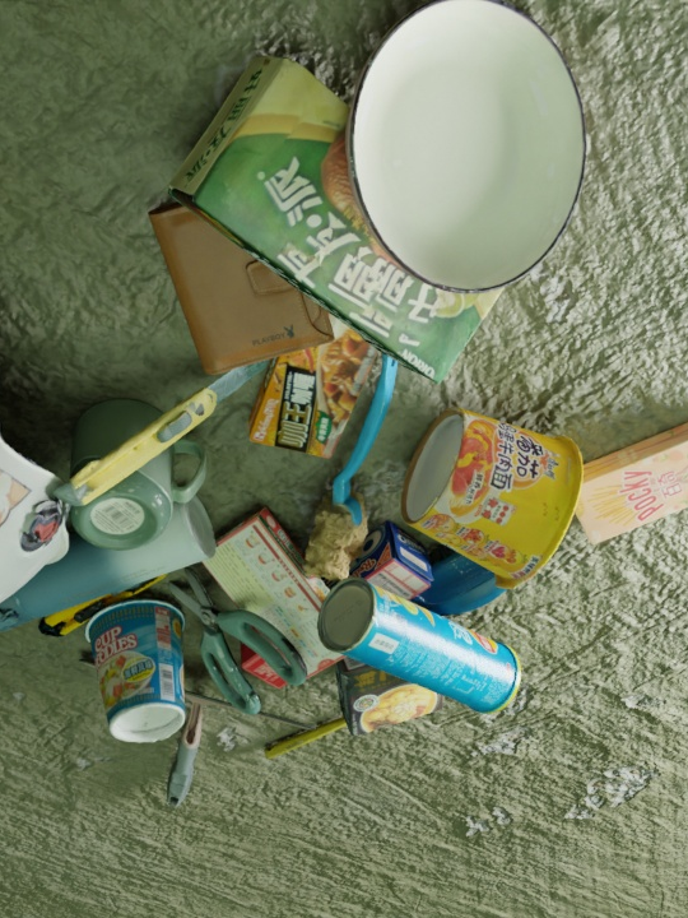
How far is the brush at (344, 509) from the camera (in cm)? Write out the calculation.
Edge pixels: (398, 364), (313, 577)
Physical size parallel to the image plane ≈ 19.8 cm
Size in pixels = √((398 − 313)² + (577 − 364)²) = 229 px
Focal length ≈ 1170 px
Distance from the camera = focal length × physical size ÷ size in pixels = 1170 × 19.8 ÷ 229 = 101.2 cm
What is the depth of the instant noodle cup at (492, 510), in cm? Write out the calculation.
Edge pixels: (405, 475), (571, 521)
Physical size parallel to the image plane ≈ 14.7 cm
Size in pixels = √((571 − 405)² + (521 − 475)²) = 172 px
Distance from the camera = focal length × physical size ÷ size in pixels = 1170 × 14.7 ÷ 172 = 100.0 cm
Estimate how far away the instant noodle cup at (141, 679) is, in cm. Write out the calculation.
Edge pixels: (138, 598), (137, 742)
Physical size parallel to the image plane ≈ 13.7 cm
Size in pixels = √((138 − 137)² + (742 − 598)²) = 144 px
Distance from the camera = focal length × physical size ÷ size in pixels = 1170 × 13.7 ÷ 144 = 111.3 cm
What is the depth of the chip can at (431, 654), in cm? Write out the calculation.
Edge pixels: (323, 604), (517, 690)
Physical size parallel to the image plane ≈ 19.6 cm
Size in pixels = √((517 − 323)² + (690 − 604)²) = 212 px
Distance from the camera = focal length × physical size ÷ size in pixels = 1170 × 19.6 ÷ 212 = 108.2 cm
